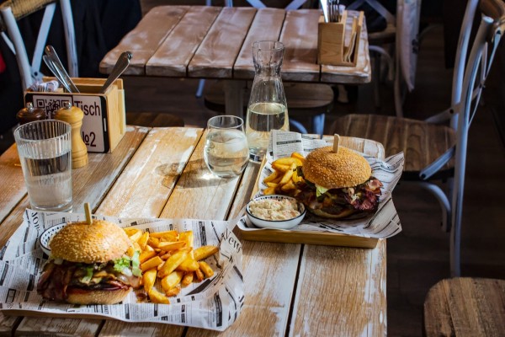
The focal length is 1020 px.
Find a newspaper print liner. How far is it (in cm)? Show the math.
Pixel: (343, 226)
Opposite edges: (266, 163), (397, 214)
Size in the image = sqrt((397 - 266)^2 + (214 - 163)^2) = 141 px
True size ≈ 24.6 cm
Depth = focal length * true size / size in the image = 1020 * 24.6 / 141 = 178.0 cm
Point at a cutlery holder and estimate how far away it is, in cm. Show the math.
Pixel: (93, 109)
Opposite edges: (25, 91), (125, 126)
Size in the image = sqrt((125 - 25)^2 + (126 - 91)^2) = 106 px
True size ≈ 21.3 cm
Depth = focal length * true size / size in the image = 1020 * 21.3 / 106 = 205.0 cm
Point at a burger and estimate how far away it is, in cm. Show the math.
Pixel: (89, 264)
Opposite edges: (40, 276), (137, 254)
Size in the image = sqrt((137 - 40)^2 + (276 - 254)^2) = 99 px
True size ≈ 15.4 cm
Depth = focal length * true size / size in the image = 1020 * 15.4 / 99 = 158.7 cm
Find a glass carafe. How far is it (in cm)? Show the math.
Pixel: (266, 98)
Opposite edges: (260, 160), (271, 41)
Size in the image = sqrt((271 - 260)^2 + (160 - 41)^2) = 120 px
True size ≈ 23.7 cm
Depth = focal length * true size / size in the image = 1020 * 23.7 / 120 = 201.4 cm
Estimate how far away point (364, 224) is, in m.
1.767
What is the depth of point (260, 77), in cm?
202.9
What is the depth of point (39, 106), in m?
2.042
